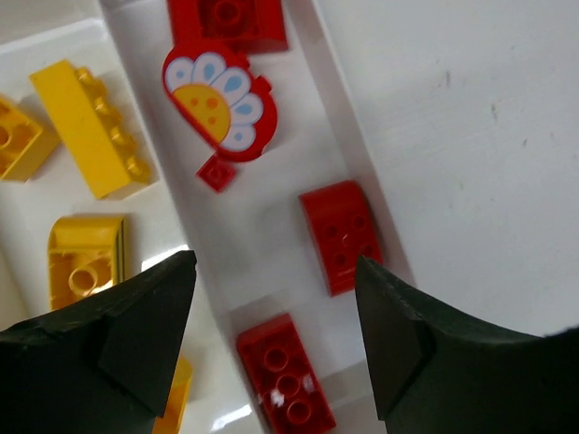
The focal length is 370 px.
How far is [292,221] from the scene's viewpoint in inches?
8.39

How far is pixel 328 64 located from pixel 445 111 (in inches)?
3.31

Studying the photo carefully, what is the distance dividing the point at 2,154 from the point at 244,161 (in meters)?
0.118

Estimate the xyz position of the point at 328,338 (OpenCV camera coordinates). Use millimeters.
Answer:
(23, 72, 216)

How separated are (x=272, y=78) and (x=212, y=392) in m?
0.183

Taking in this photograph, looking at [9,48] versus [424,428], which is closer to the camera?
[424,428]

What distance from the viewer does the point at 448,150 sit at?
0.226 m

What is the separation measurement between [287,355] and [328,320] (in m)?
0.037

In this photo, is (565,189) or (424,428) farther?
(565,189)

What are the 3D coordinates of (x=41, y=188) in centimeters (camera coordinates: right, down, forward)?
(-13.4, -1.6, 19.5)

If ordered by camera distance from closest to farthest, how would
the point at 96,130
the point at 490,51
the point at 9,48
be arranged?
1. the point at 96,130
2. the point at 9,48
3. the point at 490,51

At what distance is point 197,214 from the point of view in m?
0.205

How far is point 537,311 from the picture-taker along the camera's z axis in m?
0.235

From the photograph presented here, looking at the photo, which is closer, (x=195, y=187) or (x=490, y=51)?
(x=195, y=187)

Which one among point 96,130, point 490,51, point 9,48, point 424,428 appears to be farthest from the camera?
point 490,51

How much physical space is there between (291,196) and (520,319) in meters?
0.168

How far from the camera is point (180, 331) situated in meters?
0.132

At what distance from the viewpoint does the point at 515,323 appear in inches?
9.19

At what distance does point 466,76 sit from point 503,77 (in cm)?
2.5

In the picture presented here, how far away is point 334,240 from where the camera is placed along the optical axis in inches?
7.78

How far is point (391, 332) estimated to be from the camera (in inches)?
3.75

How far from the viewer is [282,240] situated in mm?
212

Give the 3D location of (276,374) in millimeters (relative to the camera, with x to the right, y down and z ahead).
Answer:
(-7, 83, 192)
